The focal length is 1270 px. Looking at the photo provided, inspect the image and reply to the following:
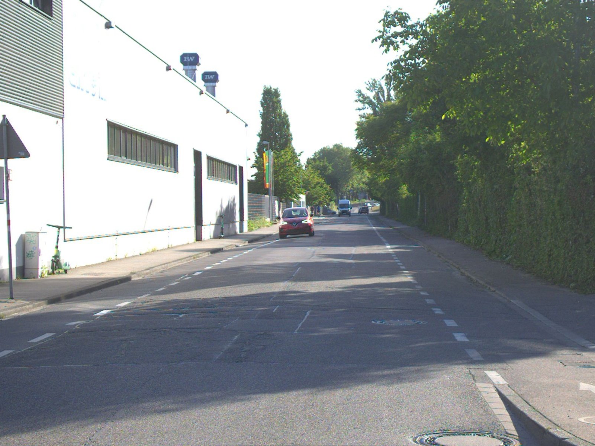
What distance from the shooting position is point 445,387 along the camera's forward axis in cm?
1135

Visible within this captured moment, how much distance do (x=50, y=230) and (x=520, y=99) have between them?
11.2m

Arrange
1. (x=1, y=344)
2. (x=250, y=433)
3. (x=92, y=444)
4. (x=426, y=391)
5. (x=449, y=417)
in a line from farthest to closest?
(x=1, y=344)
(x=426, y=391)
(x=449, y=417)
(x=250, y=433)
(x=92, y=444)

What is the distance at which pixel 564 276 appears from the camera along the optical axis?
26.6m

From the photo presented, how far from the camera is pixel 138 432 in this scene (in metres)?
8.94

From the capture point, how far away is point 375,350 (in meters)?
14.3

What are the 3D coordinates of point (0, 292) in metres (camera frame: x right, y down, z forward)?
(-5.69, 1.33, 24.34)

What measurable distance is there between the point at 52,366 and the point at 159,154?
33.4 m

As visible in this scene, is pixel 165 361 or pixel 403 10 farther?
pixel 403 10

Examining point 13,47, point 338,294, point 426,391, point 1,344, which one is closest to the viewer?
point 426,391

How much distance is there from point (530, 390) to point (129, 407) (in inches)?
141

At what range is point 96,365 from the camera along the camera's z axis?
42.7 feet

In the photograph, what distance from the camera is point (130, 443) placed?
8.50m

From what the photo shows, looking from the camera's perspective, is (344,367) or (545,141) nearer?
(344,367)

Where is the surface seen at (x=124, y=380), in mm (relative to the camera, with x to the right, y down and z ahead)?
(-1593, 1436, 11715)

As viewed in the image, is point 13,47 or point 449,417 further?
point 13,47

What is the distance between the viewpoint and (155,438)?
343 inches

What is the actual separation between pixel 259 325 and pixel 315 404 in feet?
22.3

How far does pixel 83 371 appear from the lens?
12496 millimetres

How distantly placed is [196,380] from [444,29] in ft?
62.3

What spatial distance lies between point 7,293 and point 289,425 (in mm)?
15449

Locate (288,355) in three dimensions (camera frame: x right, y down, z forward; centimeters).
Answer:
(-9, 141, 1368)

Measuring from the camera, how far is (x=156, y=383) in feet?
37.7
